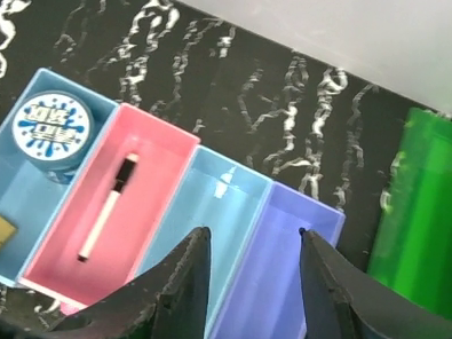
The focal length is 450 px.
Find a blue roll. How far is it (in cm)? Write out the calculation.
Location: (54, 127)
Endpoints: (24, 104), (83, 155)
Size in pixels = sqrt((83 - 24)^2 + (155 - 104)^2) = 78 px
Real size ≈ 6.3 cm
Distance = focal length * real size / size in pixels = 450 * 6.3 / 78 = 36.3 cm
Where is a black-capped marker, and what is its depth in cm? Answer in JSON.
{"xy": [108, 207], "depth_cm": 42.6}
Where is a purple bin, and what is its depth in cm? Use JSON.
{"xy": [276, 291], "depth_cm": 45.0}
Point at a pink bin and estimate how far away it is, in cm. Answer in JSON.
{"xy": [152, 202], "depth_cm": 44.0}
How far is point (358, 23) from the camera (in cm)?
45.0
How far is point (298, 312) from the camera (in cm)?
40.4
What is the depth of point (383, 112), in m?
0.532
